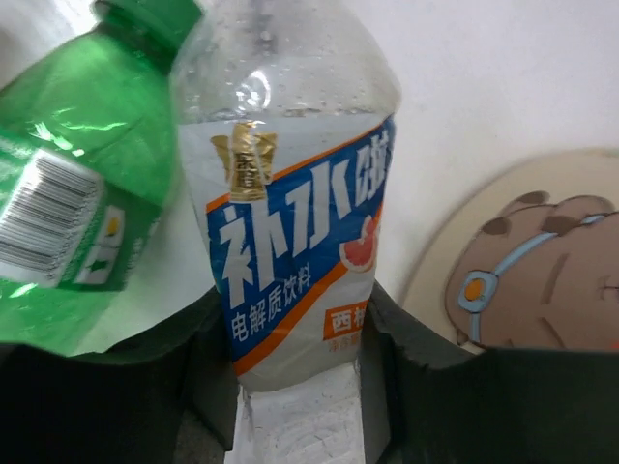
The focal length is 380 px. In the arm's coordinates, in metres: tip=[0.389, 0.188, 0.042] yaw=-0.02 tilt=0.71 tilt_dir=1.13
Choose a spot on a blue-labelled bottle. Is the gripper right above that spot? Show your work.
Blue-labelled bottle: pixel (300, 222)
Going straight down, the gripper lands at: (303, 277)
Gap right in the image ≈ -0.014 m
Gap up in the image ≈ 0.033 m
Image right, in the arm's axes = (cos(yaw), sin(yaw)) = (cos(-0.02), sin(-0.02)) = (1.000, -0.020)
Image up, in the arm's axes = (-sin(yaw), cos(yaw)) = (0.020, 1.000)
Move = gap right × image right + gap up × image up = -0.014 × (1.000, -0.020) + 0.033 × (0.020, 1.000) = (-0.013, 0.033) m
Goal = tip + move = (0.389, 0.188) + (-0.013, 0.033) = (0.376, 0.221) m
Distance to move = √((-0.013)² + 0.033²) = 0.035 m
Lined up (within 0.02 m)? 0.035 ≥ 0.02, so no
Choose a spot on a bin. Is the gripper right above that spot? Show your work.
Bin: pixel (532, 261)
Going straight down, the gripper lands at: (303, 277)
Gap right in the image ≈ 0.075 m
Gap up in the image ≈ 0.010 m
Image right, in the arm's axes = (cos(yaw), sin(yaw)) = (cos(-0.02), sin(-0.02)) = (1.000, -0.020)
Image up, in the arm's axes = (-sin(yaw), cos(yaw)) = (0.020, 1.000)
Move = gap right × image right + gap up × image up = 0.075 × (1.000, -0.020) + 0.010 × (0.020, 1.000) = (0.075, 0.009) m
Goal = tip + move = (0.389, 0.188) + (0.075, 0.009) = (0.464, 0.197) m
Distance to move = √(0.075² + 0.009²) = 0.076 m
Lined up (within 0.02 m)? 0.076 ≥ 0.02, so no
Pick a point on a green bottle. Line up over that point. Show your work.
Green bottle: pixel (77, 193)
Going straight down, the gripper lands at: (303, 277)
Gap right in the image ≈ -0.067 m
Gap up in the image ≈ 0.040 m
Image right, in the arm's axes = (cos(yaw), sin(yaw)) = (cos(-0.02), sin(-0.02)) = (1.000, -0.020)
Image up, in the arm's axes = (-sin(yaw), cos(yaw)) = (0.020, 1.000)
Move = gap right × image right + gap up × image up = -0.067 × (1.000, -0.020) + 0.040 × (0.020, 1.000) = (-0.066, 0.041) m
Goal = tip + move = (0.389, 0.188) + (-0.066, 0.041) = (0.323, 0.229) m
Distance to move = √((-0.066)² + 0.041²) = 0.078 m
Lined up already (within 0.02 m)? 0.078 ≥ 0.02, so no
